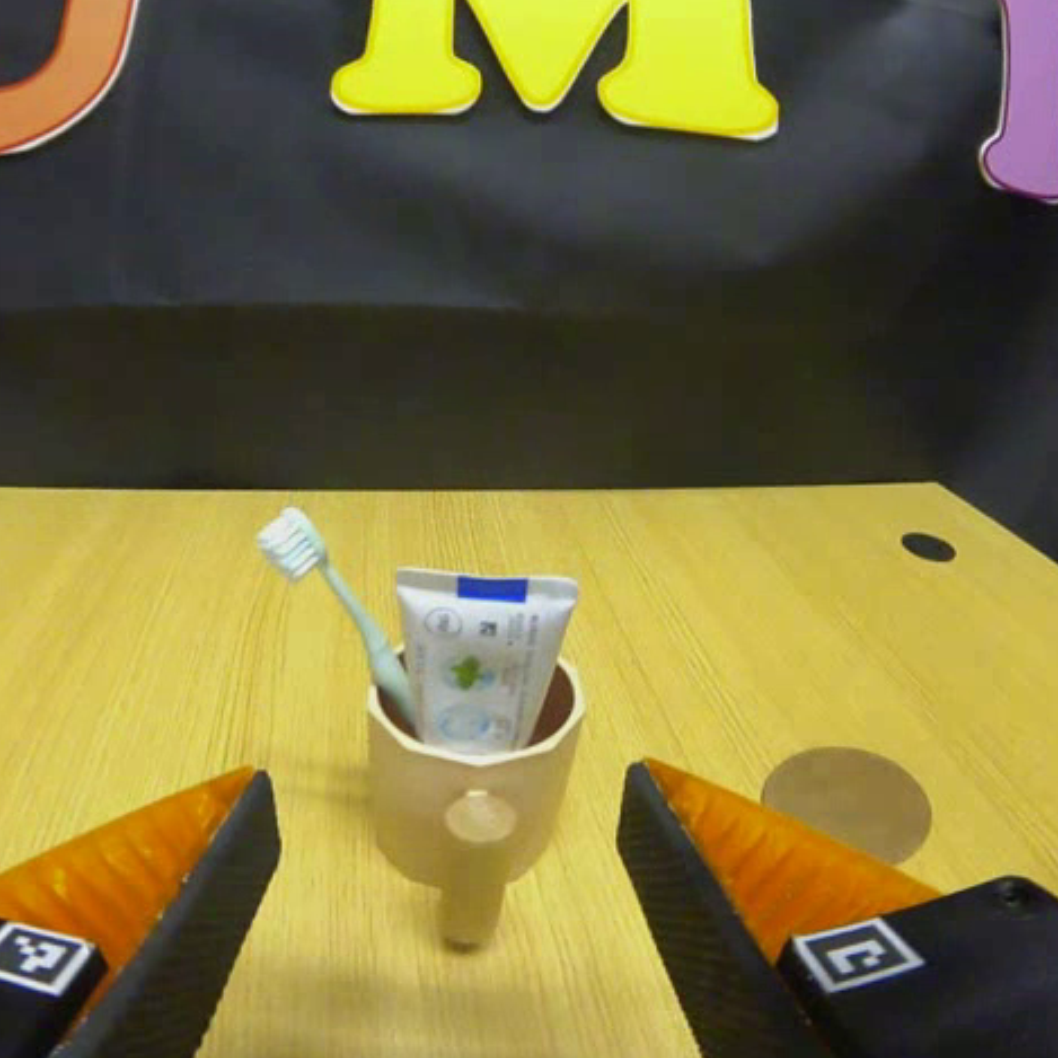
Would a gripper starting at the left edge of the image have more or less risk of hitting the round brown coaster seen at (835, 788) than one at the right edge? less
If a level laser beam moves upward across the image from its bottom, which of the cup or the white printed toothpaste tube does it cross first? the cup
If pixels are streamed from the bottom row upward, does the white printed toothpaste tube arrive after the cup? yes
